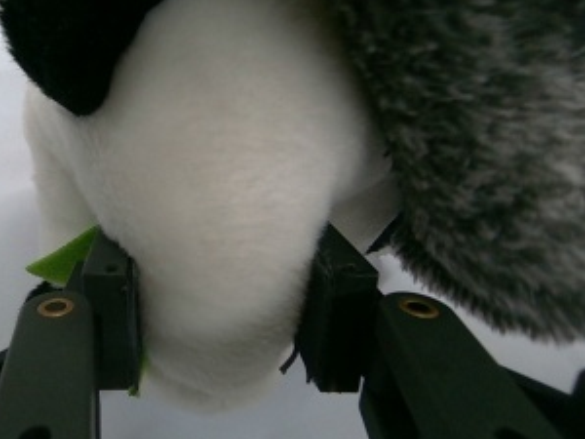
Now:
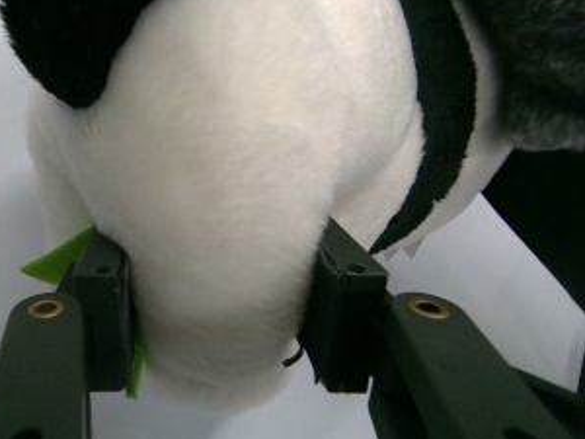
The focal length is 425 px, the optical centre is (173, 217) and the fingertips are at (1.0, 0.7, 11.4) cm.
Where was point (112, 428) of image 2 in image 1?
[118, 429]
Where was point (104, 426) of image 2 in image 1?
[110, 427]
